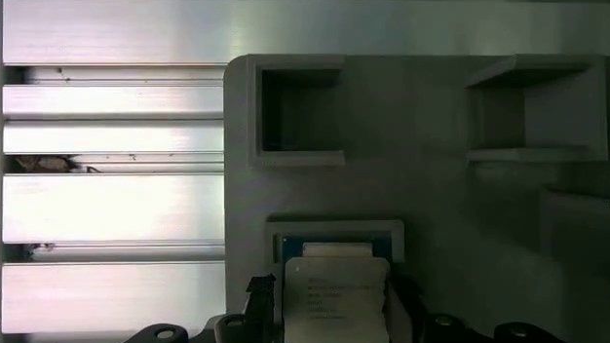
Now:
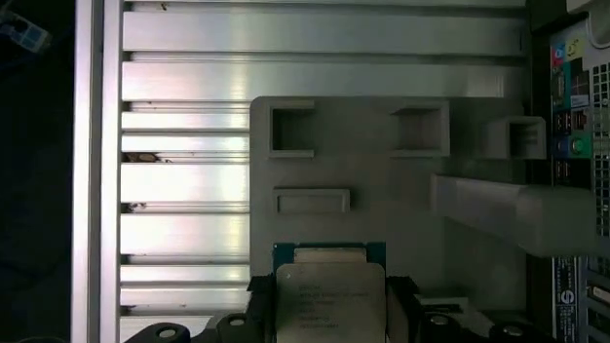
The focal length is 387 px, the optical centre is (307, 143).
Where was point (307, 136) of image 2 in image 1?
[327, 127]
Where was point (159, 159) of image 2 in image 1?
[76, 166]
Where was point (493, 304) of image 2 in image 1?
out of view
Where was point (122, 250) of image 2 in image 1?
[5, 328]
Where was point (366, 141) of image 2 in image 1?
[430, 135]
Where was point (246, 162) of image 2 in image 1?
[220, 171]
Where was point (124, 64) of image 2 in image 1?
[7, 2]
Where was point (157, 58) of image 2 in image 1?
out of view
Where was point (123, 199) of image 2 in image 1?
[7, 236]
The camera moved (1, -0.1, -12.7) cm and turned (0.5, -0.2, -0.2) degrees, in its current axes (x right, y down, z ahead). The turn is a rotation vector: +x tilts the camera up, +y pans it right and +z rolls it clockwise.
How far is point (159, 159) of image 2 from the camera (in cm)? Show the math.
In image 1: (76, 166)
Lens distortion: small
With the camera's turn undone = (76, 166) rotated by (-0.5, 0.2, 0.2) degrees = (78, 169)
Parallax in x = 78 - 159 = -81 px
Pixels from centre = 78 - 307 = -229 px
Depth = (focal length * move right - pixels from centre * move ahead) / parallax = (387 * 1 - (-229) * (-12.7)) / (-81) = (387 - 2908.3) / (-81) = -2521.3 / (-81) = 31.1 cm
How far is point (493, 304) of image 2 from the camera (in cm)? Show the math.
In image 1: out of view, so can't triangulate
Depth by eye: about 30.1 cm
